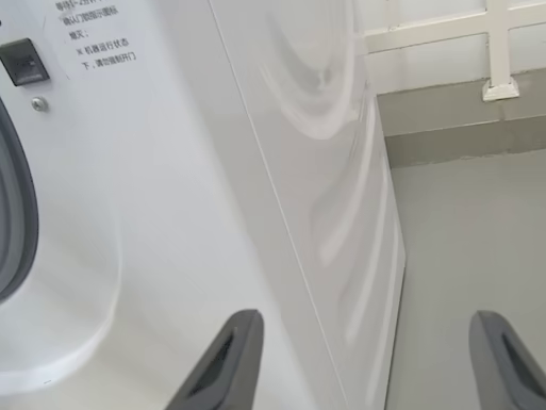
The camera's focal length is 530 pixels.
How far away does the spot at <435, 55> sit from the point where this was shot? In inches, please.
40.5 in.
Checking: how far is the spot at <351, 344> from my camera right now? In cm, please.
44.6 cm.
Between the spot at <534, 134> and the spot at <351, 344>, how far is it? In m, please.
0.647 m.
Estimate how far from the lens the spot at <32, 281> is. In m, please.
0.393 m.
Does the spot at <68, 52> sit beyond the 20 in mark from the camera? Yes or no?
No.
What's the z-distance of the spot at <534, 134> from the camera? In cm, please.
89.2 cm.
